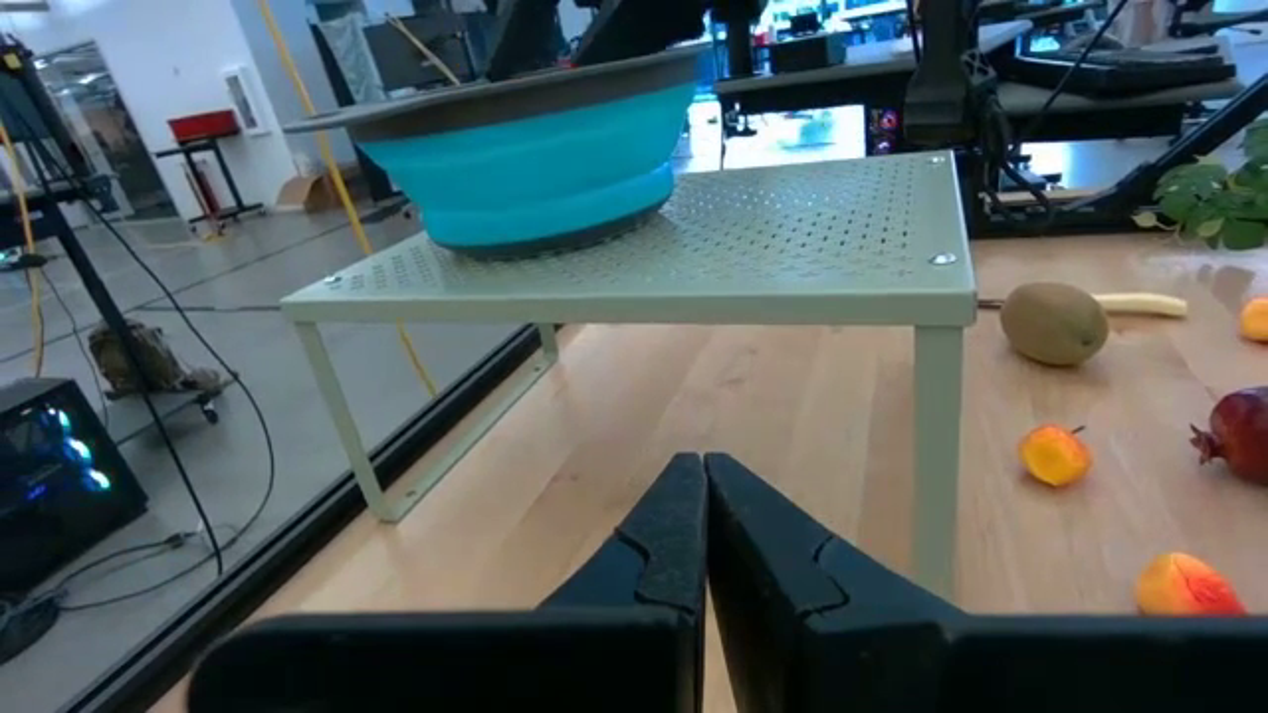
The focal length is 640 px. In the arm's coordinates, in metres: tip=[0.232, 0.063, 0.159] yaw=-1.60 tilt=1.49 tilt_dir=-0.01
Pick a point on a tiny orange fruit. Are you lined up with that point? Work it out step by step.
Tiny orange fruit: at (1055, 454)
Going straight down, the gripper lands: below the image
Offset right in the image: about 0.178 m
Offset up in the image: about 0.182 m
Image right, in the arm's axes = (cos(yaw), sin(yaw)) = (cos(-1.60), sin(-1.60)) = (-0.029, -1.000)
Image up, in the arm's axes = (-sin(yaw), cos(yaw)) = (1.000, -0.029)
Move = offset right * image right + offset up * image up = 0.178 * (-0.029, -1.000) + 0.182 * (1.000, -0.029) = (0.177, -0.183) m
Goal = tip + move = (0.232, 0.063) + (0.177, -0.183) = (0.409, -0.120) m
Distance to move = sqrt(0.177^2 + (-0.183)^2) = 0.255 m
Lined up (within 0.02 m)? 0.255 >= 0.02, so no
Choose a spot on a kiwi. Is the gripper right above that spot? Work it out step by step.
Kiwi: at (1055, 323)
Going straight down, the gripper lands: below the image
Offset right in the image: about 0.241 m
Offset up in the image: about 0.297 m
Image right, in the arm's axes = (cos(yaw), sin(yaw)) = (cos(-1.60), sin(-1.60)) = (-0.029, -1.000)
Image up, in the arm's axes = (-sin(yaw), cos(yaw)) = (1.000, -0.029)
Move = offset right * image right + offset up * image up = 0.241 * (-0.029, -1.000) + 0.297 * (1.000, -0.029) = (0.290, -0.250) m
Goal = tip + move = (0.232, 0.063) + (0.290, -0.250) = (0.522, -0.187) m
Distance to move = sqrt(0.290^2 + (-0.250)^2) = 0.383 m
Lined up (within 0.02 m)? 0.383 >= 0.02, so no
